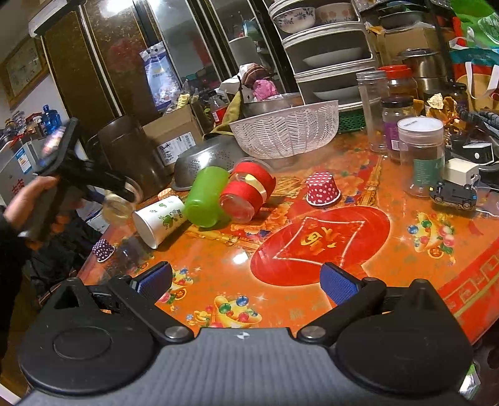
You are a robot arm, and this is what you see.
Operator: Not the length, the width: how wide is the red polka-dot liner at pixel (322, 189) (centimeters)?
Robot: 4.6
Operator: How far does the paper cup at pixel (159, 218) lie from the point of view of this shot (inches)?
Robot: 13.6
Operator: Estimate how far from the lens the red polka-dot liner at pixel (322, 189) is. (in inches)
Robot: 11.4
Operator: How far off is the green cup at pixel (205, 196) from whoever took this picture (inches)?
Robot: 13.3
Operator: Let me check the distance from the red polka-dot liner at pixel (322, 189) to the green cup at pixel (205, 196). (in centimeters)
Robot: 16.5
